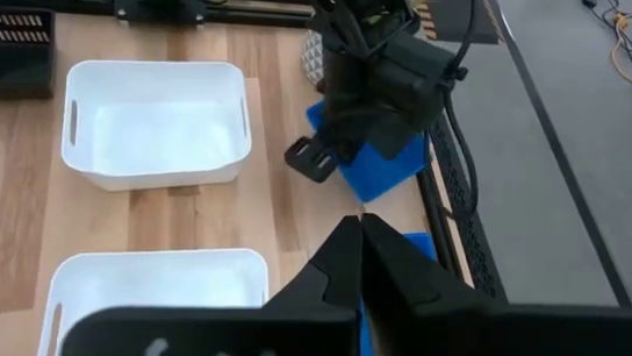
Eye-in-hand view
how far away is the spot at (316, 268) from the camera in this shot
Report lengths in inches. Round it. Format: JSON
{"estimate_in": 3}

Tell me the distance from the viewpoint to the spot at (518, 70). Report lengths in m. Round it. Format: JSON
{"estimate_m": 2.13}

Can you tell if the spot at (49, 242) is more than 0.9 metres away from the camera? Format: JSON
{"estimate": false}

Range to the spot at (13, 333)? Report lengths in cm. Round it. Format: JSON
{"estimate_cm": 39}

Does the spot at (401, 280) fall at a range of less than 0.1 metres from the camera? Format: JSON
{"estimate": true}

